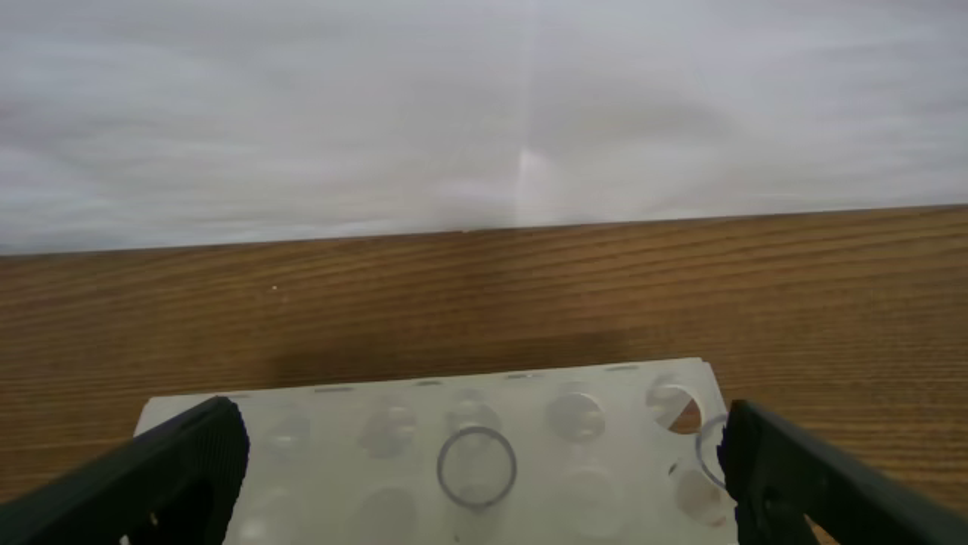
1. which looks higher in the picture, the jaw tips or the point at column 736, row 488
The jaw tips are higher in the picture.
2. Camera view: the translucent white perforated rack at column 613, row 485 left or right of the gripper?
The answer is right.
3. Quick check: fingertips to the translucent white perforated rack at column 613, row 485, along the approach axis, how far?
Something like 2.0 cm.
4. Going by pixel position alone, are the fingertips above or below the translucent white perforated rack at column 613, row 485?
In the camera image, the fingertips are above the translucent white perforated rack at column 613, row 485.
